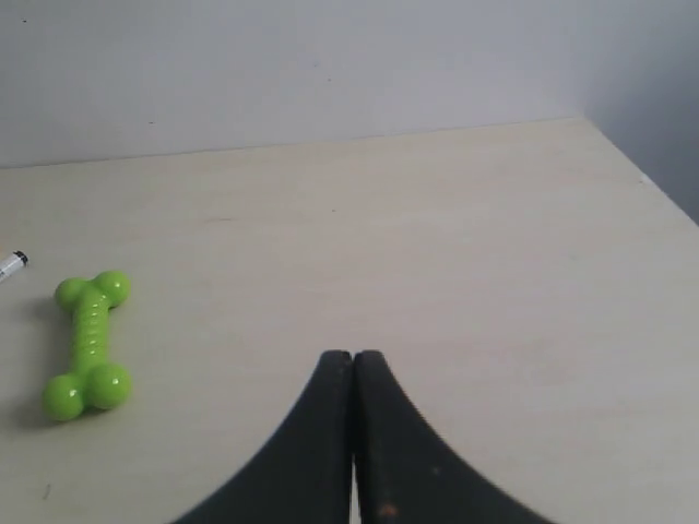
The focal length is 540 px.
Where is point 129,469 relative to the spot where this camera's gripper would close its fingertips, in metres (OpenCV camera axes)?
(-0.142, 0.114, 0.231)

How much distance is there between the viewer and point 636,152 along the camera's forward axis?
29.30 inches

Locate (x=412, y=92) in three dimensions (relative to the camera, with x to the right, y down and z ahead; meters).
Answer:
(0.076, -0.175, 0.634)

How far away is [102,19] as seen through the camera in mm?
535

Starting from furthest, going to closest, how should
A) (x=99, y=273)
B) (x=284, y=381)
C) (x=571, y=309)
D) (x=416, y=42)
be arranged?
1. (x=416, y=42)
2. (x=99, y=273)
3. (x=571, y=309)
4. (x=284, y=381)

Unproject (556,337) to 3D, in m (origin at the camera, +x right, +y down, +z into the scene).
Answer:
(0.164, 0.076, 0.425)

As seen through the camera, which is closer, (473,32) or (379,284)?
(379,284)

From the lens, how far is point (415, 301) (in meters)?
0.46

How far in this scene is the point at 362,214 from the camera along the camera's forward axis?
0.55 metres

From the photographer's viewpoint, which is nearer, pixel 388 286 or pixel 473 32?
pixel 388 286

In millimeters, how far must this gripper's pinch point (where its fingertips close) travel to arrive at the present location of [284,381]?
293

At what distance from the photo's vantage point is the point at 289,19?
1.830ft

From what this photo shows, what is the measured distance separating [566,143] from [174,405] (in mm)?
520

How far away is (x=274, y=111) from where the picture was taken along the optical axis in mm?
628

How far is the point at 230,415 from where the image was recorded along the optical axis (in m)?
0.38

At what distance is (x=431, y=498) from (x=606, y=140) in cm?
67.7

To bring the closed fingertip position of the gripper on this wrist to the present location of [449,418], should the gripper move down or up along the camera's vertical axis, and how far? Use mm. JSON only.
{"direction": "down", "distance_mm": 89}

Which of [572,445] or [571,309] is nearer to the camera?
[572,445]

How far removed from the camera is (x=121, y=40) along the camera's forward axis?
55.2cm

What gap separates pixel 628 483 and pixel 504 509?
34.0 centimetres

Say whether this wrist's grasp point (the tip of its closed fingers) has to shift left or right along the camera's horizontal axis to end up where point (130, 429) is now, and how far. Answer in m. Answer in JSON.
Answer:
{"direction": "left", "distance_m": 0.151}

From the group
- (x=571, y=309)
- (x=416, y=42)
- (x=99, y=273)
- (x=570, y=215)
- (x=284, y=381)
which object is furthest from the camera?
(x=416, y=42)

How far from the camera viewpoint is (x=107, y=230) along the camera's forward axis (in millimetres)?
537

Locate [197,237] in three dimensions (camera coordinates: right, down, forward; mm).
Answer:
(-147, -4, 528)

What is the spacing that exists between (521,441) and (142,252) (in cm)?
36.5

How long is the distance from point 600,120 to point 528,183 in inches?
7.75

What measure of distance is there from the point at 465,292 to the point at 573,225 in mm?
148
